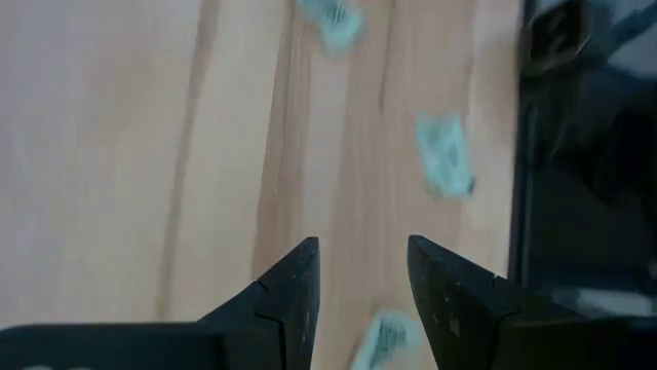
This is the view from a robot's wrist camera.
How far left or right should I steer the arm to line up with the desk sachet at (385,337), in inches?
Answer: Right 1.0 in
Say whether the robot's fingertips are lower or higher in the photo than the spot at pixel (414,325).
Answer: Higher
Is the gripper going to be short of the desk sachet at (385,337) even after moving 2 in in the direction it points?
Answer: Yep
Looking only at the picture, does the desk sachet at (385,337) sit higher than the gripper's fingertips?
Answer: Nope
